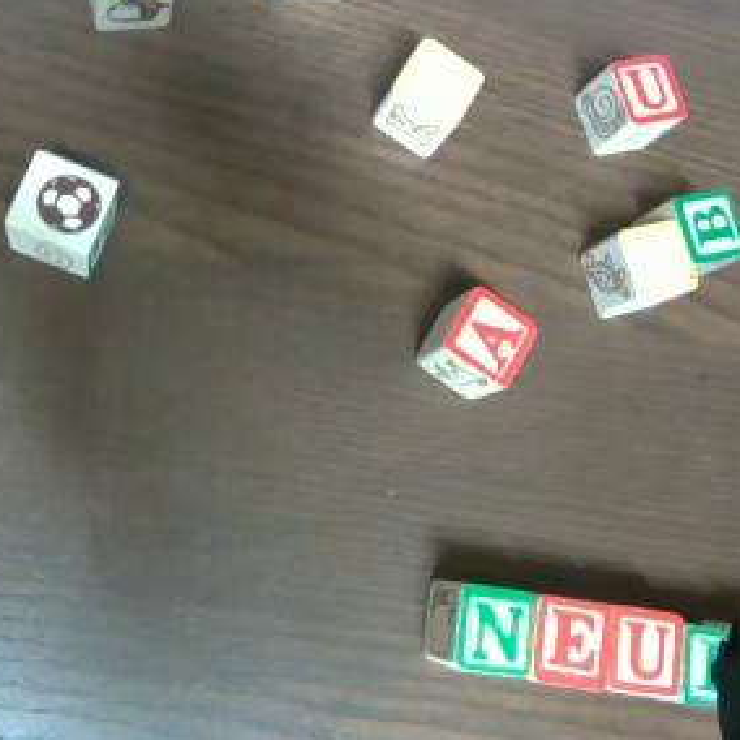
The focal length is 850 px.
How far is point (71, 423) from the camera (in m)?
0.306
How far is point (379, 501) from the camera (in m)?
0.327
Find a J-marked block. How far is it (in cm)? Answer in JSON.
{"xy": [418, 113], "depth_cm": 33.9}
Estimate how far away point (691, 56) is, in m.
0.409
